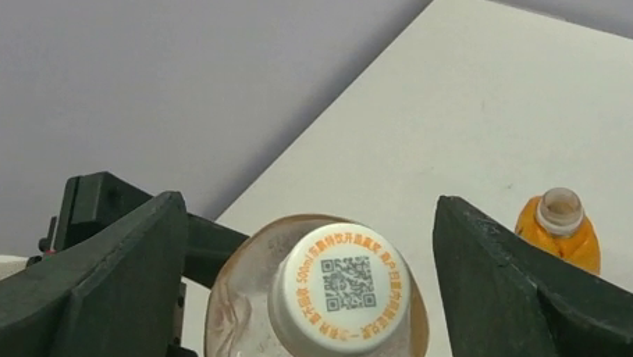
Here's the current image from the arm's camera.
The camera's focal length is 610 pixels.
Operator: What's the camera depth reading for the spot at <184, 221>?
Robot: That's 15.4 centimeters.
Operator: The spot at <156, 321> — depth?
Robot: The depth is 12.4 centimeters.
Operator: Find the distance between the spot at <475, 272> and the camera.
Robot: Around 11.2 centimeters.
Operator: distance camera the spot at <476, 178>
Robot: The spot at <476, 178> sits about 71.8 centimeters away.
